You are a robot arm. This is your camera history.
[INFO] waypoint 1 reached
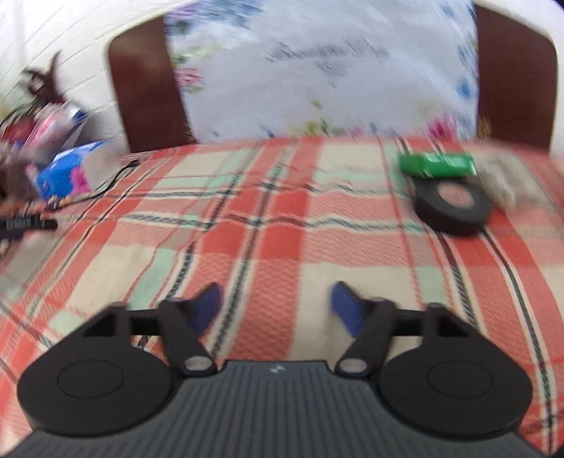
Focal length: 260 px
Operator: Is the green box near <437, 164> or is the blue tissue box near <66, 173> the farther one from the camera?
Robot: Comparing the blue tissue box near <66, 173> and the green box near <437, 164>, the more distant object is the blue tissue box.
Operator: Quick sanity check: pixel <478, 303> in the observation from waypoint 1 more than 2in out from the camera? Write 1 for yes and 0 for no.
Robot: 1
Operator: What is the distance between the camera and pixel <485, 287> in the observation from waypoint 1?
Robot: Measured from the camera, pixel <485, 287> in the observation from waypoint 1 is 5.0in away.
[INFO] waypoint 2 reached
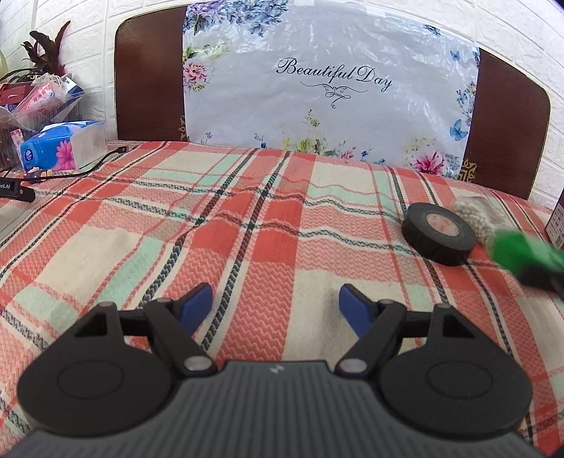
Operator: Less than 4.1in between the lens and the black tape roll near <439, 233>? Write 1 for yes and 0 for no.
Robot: 0
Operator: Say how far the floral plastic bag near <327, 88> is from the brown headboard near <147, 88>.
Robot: A string stretched from the floral plastic bag near <327, 88> to the brown headboard near <147, 88> would measure 11.7in.
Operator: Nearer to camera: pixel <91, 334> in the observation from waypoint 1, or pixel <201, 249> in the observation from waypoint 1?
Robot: Of pixel <91, 334> in the observation from waypoint 1 and pixel <201, 249> in the observation from waypoint 1, the camera is closer to pixel <91, 334> in the observation from waypoint 1.
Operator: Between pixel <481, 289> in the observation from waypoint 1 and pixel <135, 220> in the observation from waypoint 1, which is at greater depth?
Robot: Checking pixel <481, 289> in the observation from waypoint 1 against pixel <135, 220> in the observation from waypoint 1, the farther from the camera turns out to be pixel <135, 220> in the observation from waypoint 1.
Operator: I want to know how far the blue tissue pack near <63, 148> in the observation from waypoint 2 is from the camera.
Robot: The camera depth at the blue tissue pack near <63, 148> in the observation from waypoint 2 is 10.4in.
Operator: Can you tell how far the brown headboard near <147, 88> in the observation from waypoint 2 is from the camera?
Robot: The camera is separated from the brown headboard near <147, 88> in the observation from waypoint 2 by 14.5in.
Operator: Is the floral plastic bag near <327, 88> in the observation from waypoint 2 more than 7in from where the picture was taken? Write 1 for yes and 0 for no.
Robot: 1
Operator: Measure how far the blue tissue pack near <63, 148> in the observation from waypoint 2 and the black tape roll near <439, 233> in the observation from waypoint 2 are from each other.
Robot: The distance separating the blue tissue pack near <63, 148> in the observation from waypoint 2 and the black tape roll near <439, 233> in the observation from waypoint 2 is roughly 17.7in.
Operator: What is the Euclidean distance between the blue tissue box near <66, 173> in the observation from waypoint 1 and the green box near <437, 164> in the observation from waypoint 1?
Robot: The blue tissue box near <66, 173> in the observation from waypoint 1 and the green box near <437, 164> in the observation from waypoint 1 sit about 18.1in from each other.
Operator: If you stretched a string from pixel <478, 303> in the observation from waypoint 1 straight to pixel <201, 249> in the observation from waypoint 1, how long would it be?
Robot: Taking depth into account, pixel <478, 303> in the observation from waypoint 1 and pixel <201, 249> in the observation from waypoint 1 are 7.8in apart.
